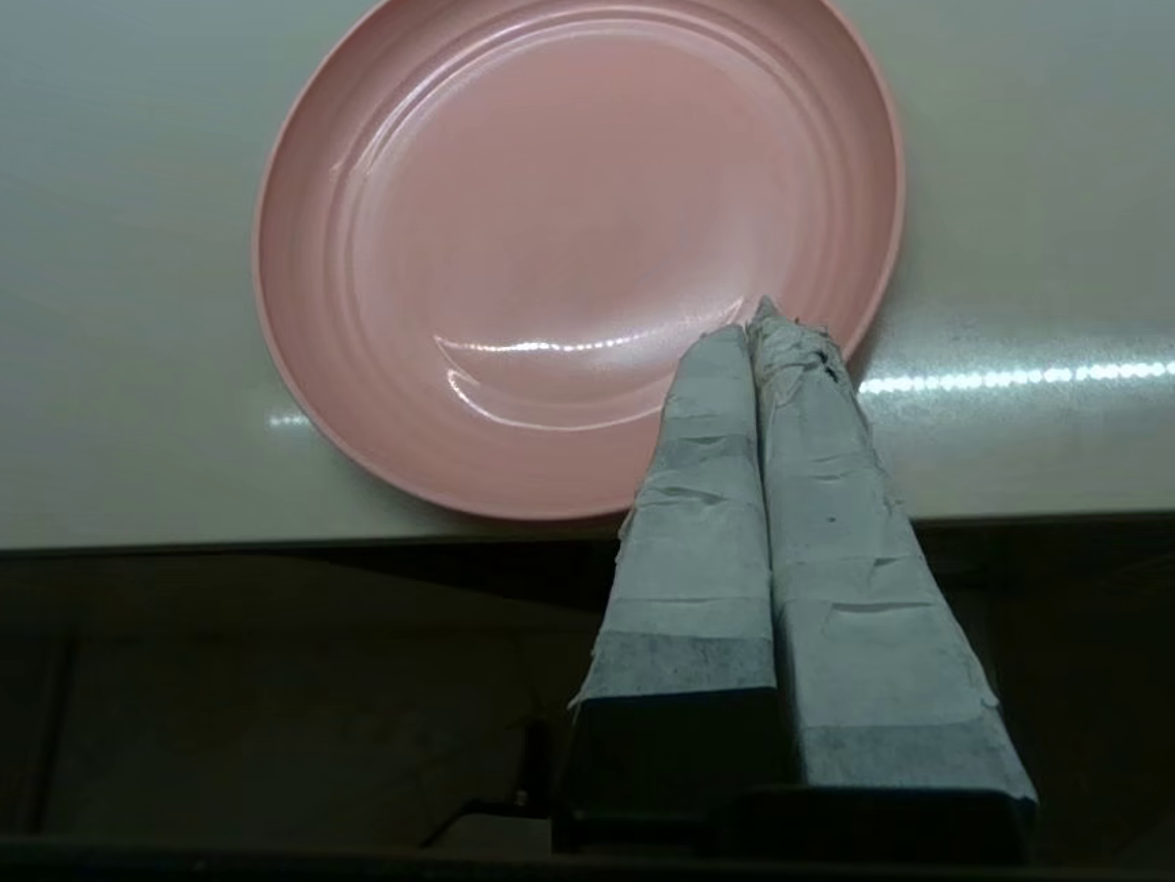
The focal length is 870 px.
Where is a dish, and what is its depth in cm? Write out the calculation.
Location: (569, 200)
Endpoints: (292, 392), (850, 25)
Size in pixels = √((850 − 292)² + (392 − 25)²) = 668 px
Actual size ≈ 19.5 cm
Depth = focal length × actual size / size in pixels = 870 × 19.5 / 668 = 25.4 cm
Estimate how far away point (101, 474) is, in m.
0.276
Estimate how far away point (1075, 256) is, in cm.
25.3
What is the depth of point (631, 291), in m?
0.269
